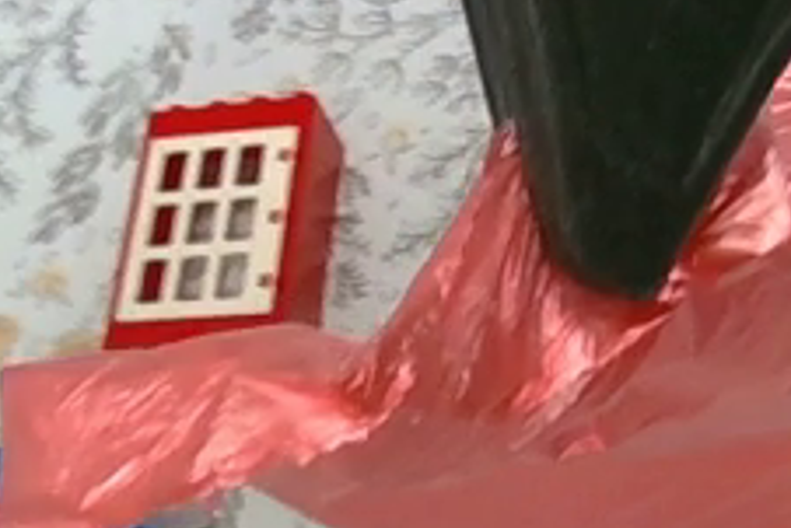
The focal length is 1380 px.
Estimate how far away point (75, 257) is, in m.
0.510
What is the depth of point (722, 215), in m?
0.156
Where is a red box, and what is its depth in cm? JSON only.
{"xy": [236, 201], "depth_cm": 46.2}
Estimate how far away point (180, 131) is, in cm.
48.1
